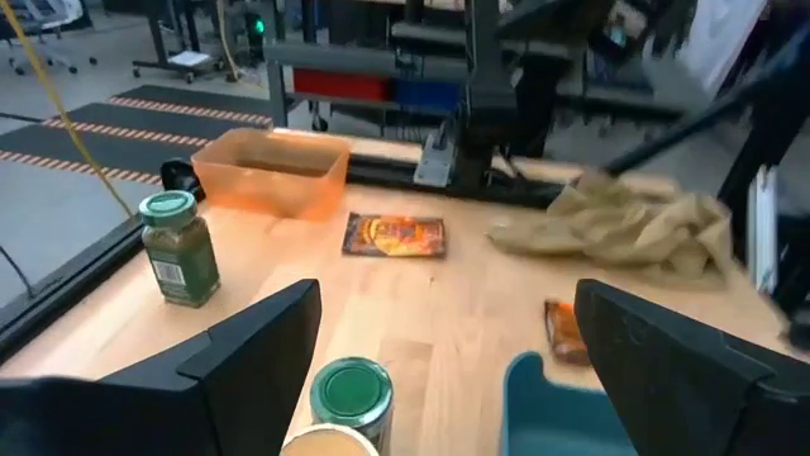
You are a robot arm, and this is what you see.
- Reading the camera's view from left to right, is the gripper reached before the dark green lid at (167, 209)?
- no
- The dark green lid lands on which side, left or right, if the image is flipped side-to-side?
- right
